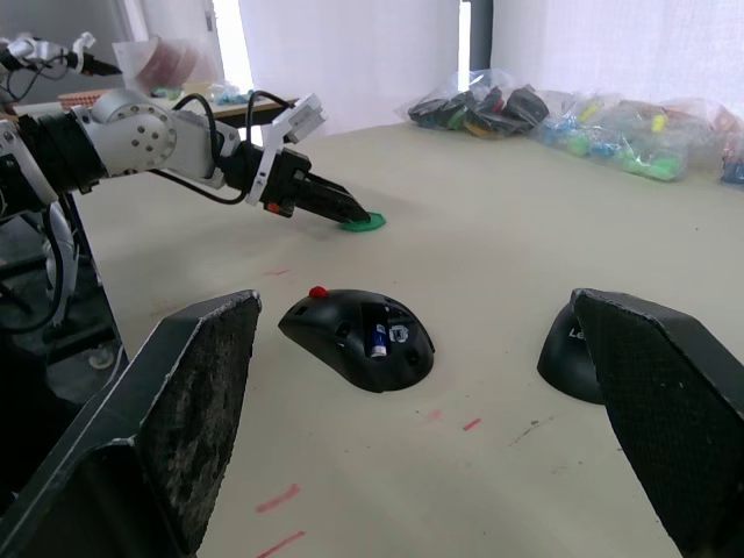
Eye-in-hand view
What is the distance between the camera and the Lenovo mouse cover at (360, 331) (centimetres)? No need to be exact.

About 27 centimetres from the camera.

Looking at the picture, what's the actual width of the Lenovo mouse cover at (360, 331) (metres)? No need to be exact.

I'd estimate 0.06 metres.

